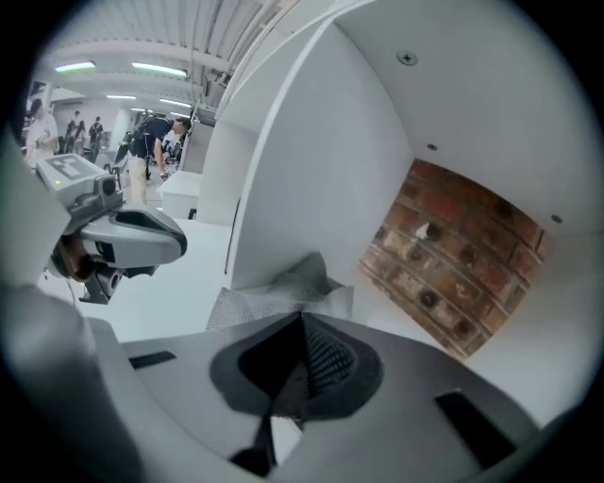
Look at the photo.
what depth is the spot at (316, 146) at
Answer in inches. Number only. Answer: 3.5
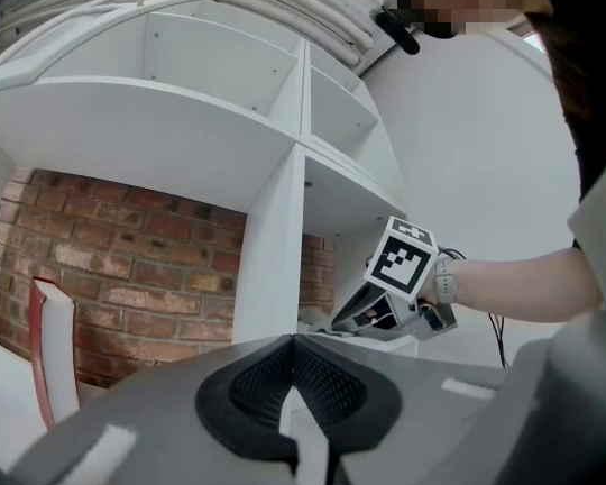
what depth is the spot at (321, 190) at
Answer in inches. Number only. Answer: 10.8
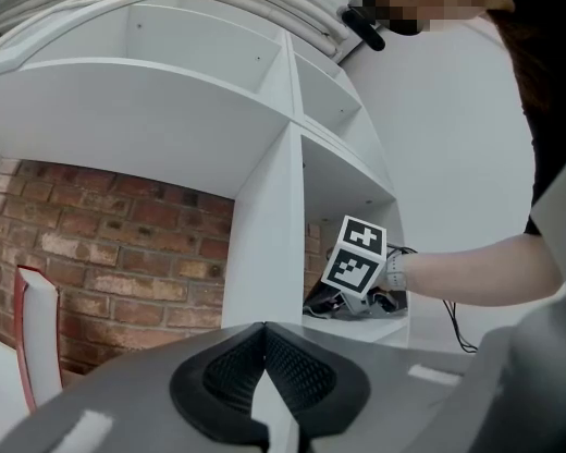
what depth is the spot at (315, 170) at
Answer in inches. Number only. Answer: 10.1
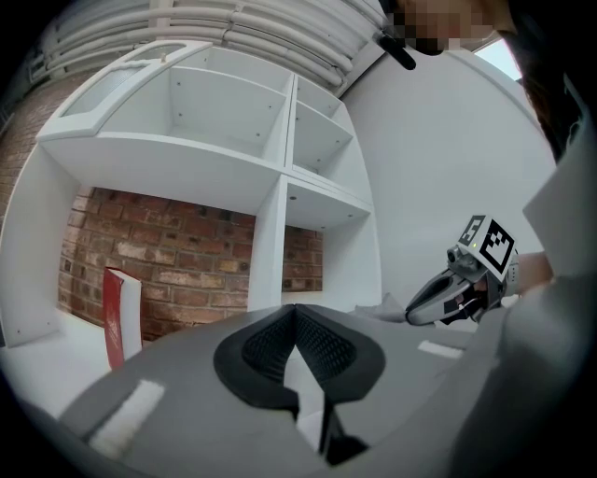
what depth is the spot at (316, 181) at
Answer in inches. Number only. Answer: 11.6
